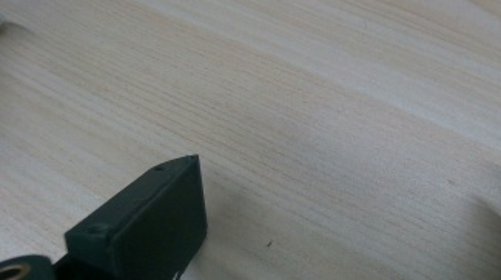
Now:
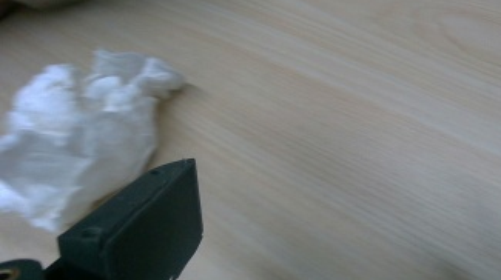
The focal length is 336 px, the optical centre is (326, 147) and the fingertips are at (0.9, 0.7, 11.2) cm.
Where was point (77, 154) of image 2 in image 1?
out of view
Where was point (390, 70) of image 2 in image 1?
[262, 7]
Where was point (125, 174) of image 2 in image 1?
out of view
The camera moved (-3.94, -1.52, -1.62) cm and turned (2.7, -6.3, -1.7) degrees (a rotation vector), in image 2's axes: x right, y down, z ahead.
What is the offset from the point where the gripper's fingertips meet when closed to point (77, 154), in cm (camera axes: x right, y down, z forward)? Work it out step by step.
In image 1: out of view, so can't triangulate
Estimated depth ≈ 12.5 cm
Right of the camera = (x − centre x) × depth / focal length = (77 − 326) × 12.5 / 336 = -9.3 cm
Down from the camera = (y − centre y) × depth / focal length = (154 − 147) × 12.5 / 336 = 0.3 cm
Offset = (right, down, depth) − fingertips = (-9.3, 0.3, 12.5) − (0.9, 0.7, 11.2) = (-10.2, -0.4, 1.3) cm
Between the fingers? no
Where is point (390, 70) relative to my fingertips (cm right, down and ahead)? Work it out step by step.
In image 1: (262, 7)
Lens distortion: small
Without the rotation = (262, 7) rotated by (-2.7, 6.3, 1.7) degrees = (304, 26)
Shift in x = 304 − 390 = -86 px
Pixels from centre = 304 − 326 = -22 px
Depth = (focal length × move right − pixels from centre × move ahead) / shift = (336 × (-3.94) − (-22) × (-1.62)) / (-86) = (-1323.84 − 35.64) / (-86) = -1359.48 / (-86) = 15.8 cm
Right of the camera = (x − centre x) × depth / focal length = (390 − 326) × 15.8 / 336 = 3.0 cm
Down from the camera = (y − centre y) × depth / focal length = (70 − 147) × 15.8 / 336 = -3.6 cm
Offset = (right, down, depth) − fingertips = (3.0, -3.6, 15.8) − (0.9, 0.7, 11.2) = (2.1, -4.3, 4.6) cm
Between the fingers? no
